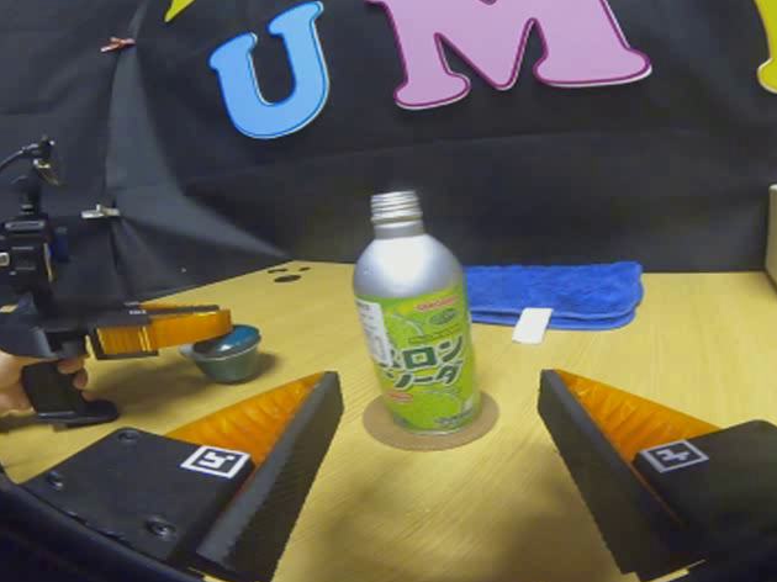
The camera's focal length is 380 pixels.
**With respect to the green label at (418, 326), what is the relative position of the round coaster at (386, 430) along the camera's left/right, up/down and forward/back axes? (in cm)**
left by 2.5, then down by 9.7, then forward by 4.0

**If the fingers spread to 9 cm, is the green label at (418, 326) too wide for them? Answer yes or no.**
No.

